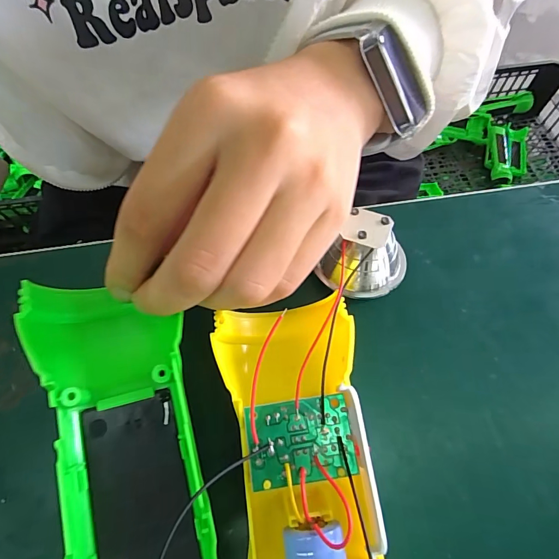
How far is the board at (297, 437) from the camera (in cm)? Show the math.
Endpoints: (249, 462), (353, 444)
True size ~ 3.5 cm
Size in pixels = sqrt((353 - 249)**2 + (462 - 444)**2) = 106 px
Focal length ~ 370 px
Distance from the camera = focal length * true size / size in pixels = 370 * 3.5 / 106 = 12.2 cm
